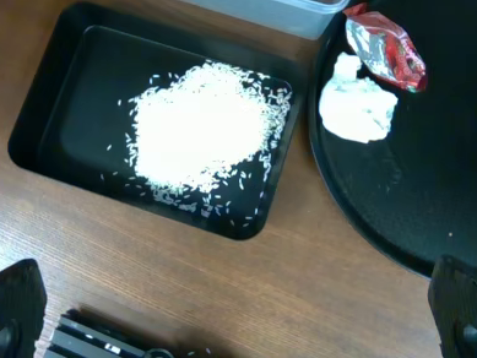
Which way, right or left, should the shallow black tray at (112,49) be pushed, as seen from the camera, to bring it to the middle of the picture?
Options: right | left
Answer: right
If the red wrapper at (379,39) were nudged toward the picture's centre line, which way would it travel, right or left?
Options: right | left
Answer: left
